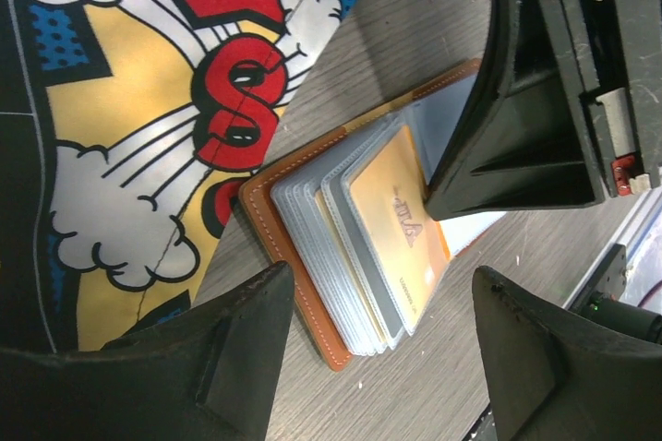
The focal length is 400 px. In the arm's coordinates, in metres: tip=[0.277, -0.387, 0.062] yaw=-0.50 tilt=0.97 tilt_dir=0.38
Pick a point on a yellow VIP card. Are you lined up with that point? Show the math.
Yellow VIP card: pixel (411, 251)
Going straight down, the gripper lands at: (344, 257)
Offset right in the image ≈ 0.039 m
Offset up in the image ≈ -0.005 m
Image right, in the arm's axes = (cos(yaw), sin(yaw)) = (cos(-0.50), sin(-0.50)) = (0.878, -0.479)
Image up, in the arm's axes = (-sin(yaw), cos(yaw)) = (0.479, 0.878)
Move = offset right * image right + offset up * image up = 0.039 * (0.878, -0.479) + (-0.005) * (0.479, 0.878) = (0.032, -0.023) m
Target = tip + move = (0.277, -0.387) + (0.032, -0.023) = (0.309, -0.410) m
Distance to move = sqrt(0.032^2 + (-0.023)^2) = 0.039 m
Lined up (within 0.02 m)? 0.039 >= 0.02, so no
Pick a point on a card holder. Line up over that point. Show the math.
Card holder: pixel (261, 209)
Going straight down, the gripper lands at: (344, 257)
Offset right in the image ≈ -0.026 m
Offset up in the image ≈ 0.021 m
Image right, in the arm's axes = (cos(yaw), sin(yaw)) = (cos(-0.50), sin(-0.50)) = (0.878, -0.479)
Image up, in the arm's axes = (-sin(yaw), cos(yaw)) = (0.479, 0.878)
Move = offset right * image right + offset up * image up = -0.026 * (0.878, -0.479) + 0.021 * (0.479, 0.878) = (-0.013, 0.031) m
Target = tip + move = (0.277, -0.387) + (-0.013, 0.031) = (0.264, -0.356) m
Distance to move = sqrt((-0.013)^2 + 0.031^2) = 0.034 m
Lined up already (within 0.02 m)? 0.034 >= 0.02, so no
